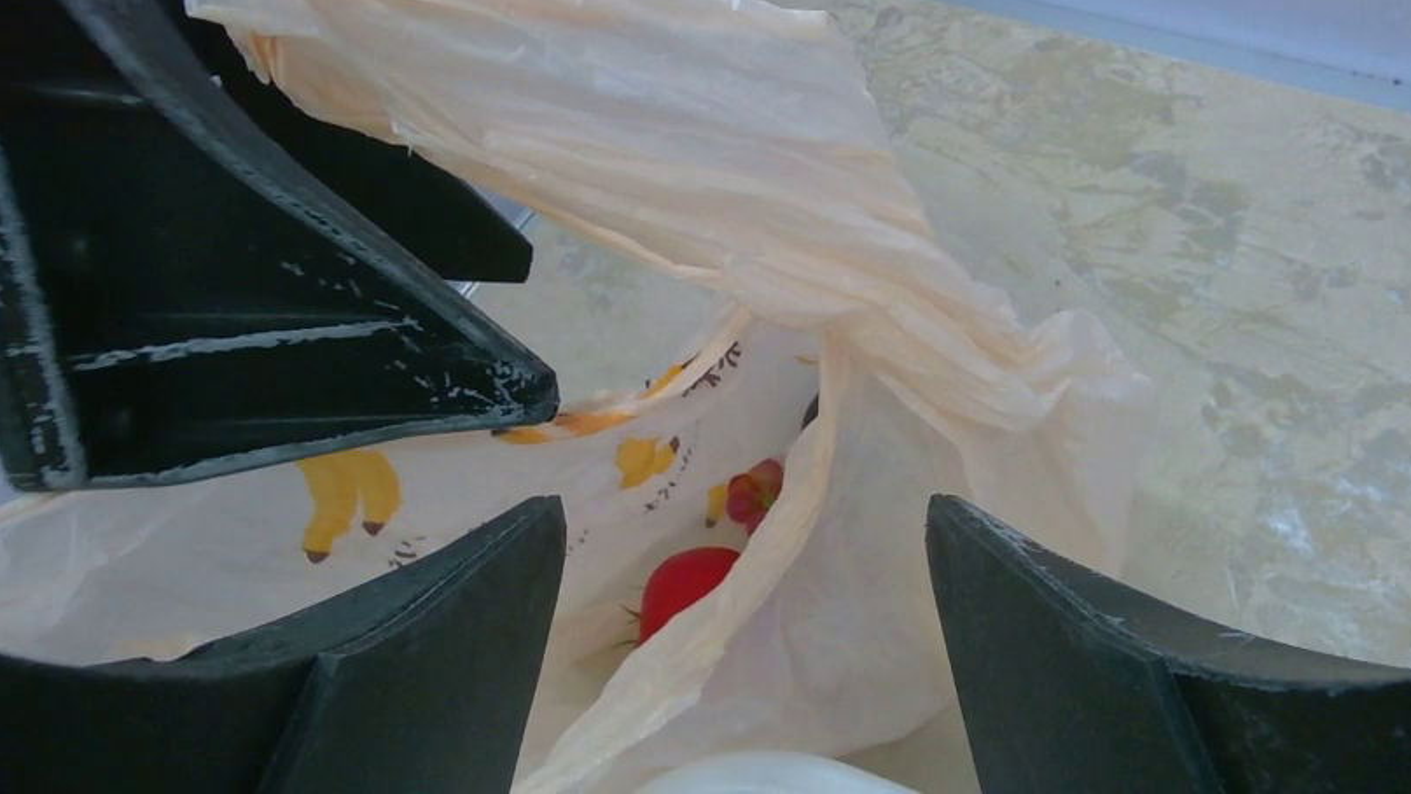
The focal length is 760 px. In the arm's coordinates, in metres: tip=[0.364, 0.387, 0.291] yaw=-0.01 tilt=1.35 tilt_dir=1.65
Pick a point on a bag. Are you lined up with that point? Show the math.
Bag: pixel (642, 102)
Spot straight below the gripper: (937, 699)
Error right in the picture ~ -0.010 m
Error up in the picture ~ 0.083 m
Picture right, in the arm's axes = (cos(yaw), sin(yaw)) = (cos(-0.01), sin(-0.01)) = (1.000, -0.010)
Picture up, in the arm's axes = (-sin(yaw), cos(yaw)) = (0.010, 1.000)
Move = error right * picture right + error up * picture up = -0.010 * (1.000, -0.010) + 0.083 * (0.010, 1.000) = (-0.009, 0.083) m
New position = tip + move = (0.364, 0.387) + (-0.009, 0.083) = (0.355, 0.470) m
Distance to move = sqrt((-0.009)**2 + 0.083**2) = 0.083 m
Lined up (within 0.02 m)? 0.083 >= 0.02, so no
